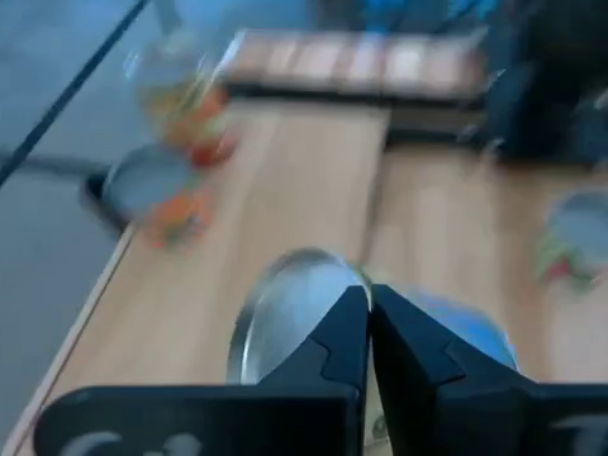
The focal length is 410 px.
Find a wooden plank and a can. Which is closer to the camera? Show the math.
Wooden plank: at (293, 184), depth: about 36.8 cm
Can: at (155, 194), depth: about 30.0 cm
Depths: 30.0 < 36.8
Closer: can
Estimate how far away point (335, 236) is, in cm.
33.6
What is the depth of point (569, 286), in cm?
34.0
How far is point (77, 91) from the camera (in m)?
1.950
